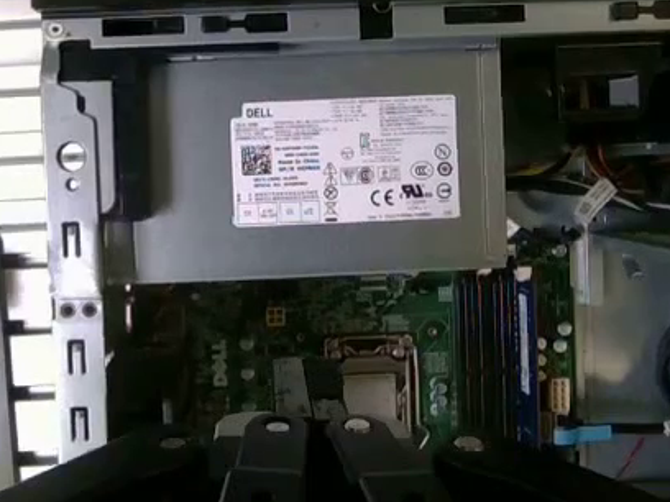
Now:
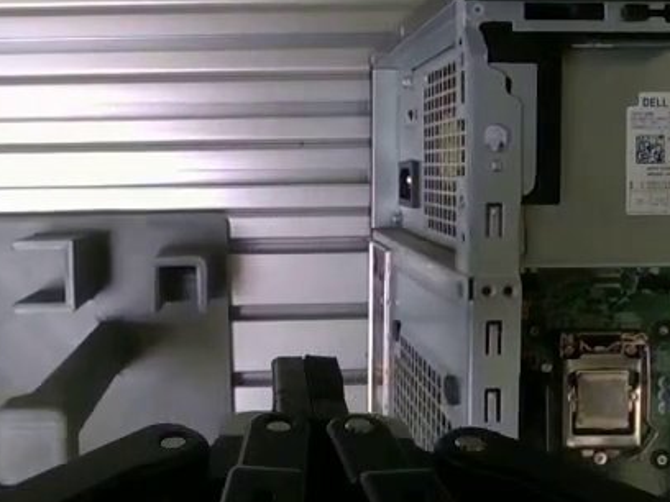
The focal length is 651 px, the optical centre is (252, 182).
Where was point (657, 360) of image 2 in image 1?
[427, 361]
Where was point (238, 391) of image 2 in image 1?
[19, 405]
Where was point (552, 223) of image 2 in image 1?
[158, 239]
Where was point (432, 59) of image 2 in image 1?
hidden
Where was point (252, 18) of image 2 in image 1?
[11, 35]
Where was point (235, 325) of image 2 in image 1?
[12, 340]
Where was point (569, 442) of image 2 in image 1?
hidden
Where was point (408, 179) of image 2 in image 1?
hidden
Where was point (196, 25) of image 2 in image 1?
out of view
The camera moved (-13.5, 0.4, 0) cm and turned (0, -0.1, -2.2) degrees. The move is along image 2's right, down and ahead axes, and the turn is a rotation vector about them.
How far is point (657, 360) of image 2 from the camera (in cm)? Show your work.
Same point in image 1: (427, 361)
Lens distortion: small
Corrected for the turn = (427, 361) rotated by (0, 0.1, 2.2) degrees = (421, 368)
Disparity in x = 421 - 657 = -236 px
Pixels from centre = 421 - 252 = 169 px
Depth = (focal length · move right - pixels from centre · move ahead) / disparity = (651 · (-13.5) - 169 · 0) / (-236) = (-8788.5 - 0) / (-236) = -8788.5 / (-236) = 37.2 cm
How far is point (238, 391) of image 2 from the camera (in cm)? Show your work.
Same point in image 1: (19, 405)
Lens distortion: small
Corrected for the turn = (19, 405) rotated by (0, 0.1, 2.2) degrees = (12, 396)
Disparity in x = 12 - 238 = -226 px
Pixels from centre = 12 - 252 = -240 px
Depth = (focal length · move right - pixels from centre · move ahead) / disparity = (651 · (-13.5) - (-240) · 0) / (-226) = (-8788.5 - 0) / (-226) = -8788.5 / (-226) = 38.9 cm
